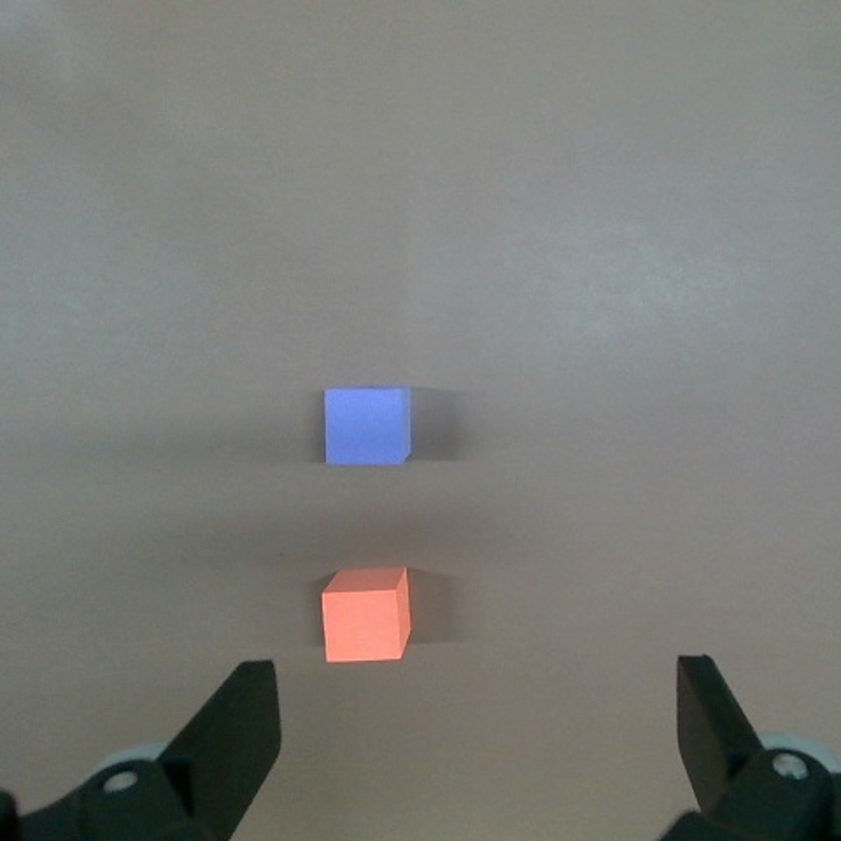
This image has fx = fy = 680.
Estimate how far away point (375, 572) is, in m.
0.601
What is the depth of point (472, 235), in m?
0.577
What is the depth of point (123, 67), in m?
0.556
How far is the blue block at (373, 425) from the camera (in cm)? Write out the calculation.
True size ≈ 6.4 cm
Opposite edges: (326, 425), (409, 425)
Size in the image = 409 - 326 = 83 px
Distance = focal length × true size / size in the image = 680 × 6.4 / 83 = 52.4 cm
